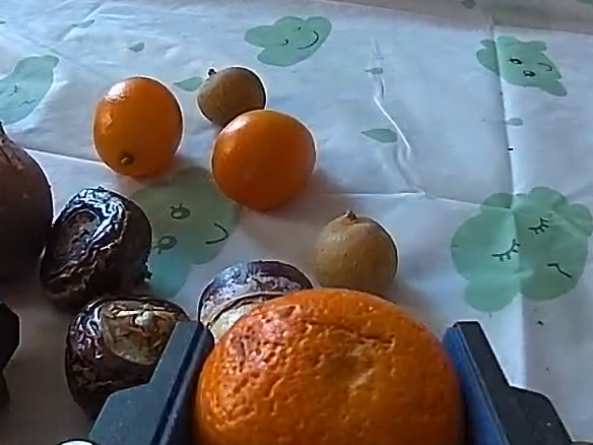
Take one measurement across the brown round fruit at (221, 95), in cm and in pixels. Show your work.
Real size ≈ 2.7 cm
Edges: (198, 106), (259, 78)
Size in pixels = √((259 - 198)² + (106 - 78)²) = 67 px
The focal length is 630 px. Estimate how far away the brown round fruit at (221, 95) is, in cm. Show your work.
Distance = focal length · real size / size in pixels = 630 · 2.7 / 67 = 25.4 cm
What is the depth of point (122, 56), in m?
0.309
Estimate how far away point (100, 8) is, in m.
0.361
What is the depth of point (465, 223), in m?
0.208
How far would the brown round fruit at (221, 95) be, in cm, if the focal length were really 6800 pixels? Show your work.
Distance = focal length · real size / size in pixels = 6800 · 2.7 / 67 = 274.0 cm
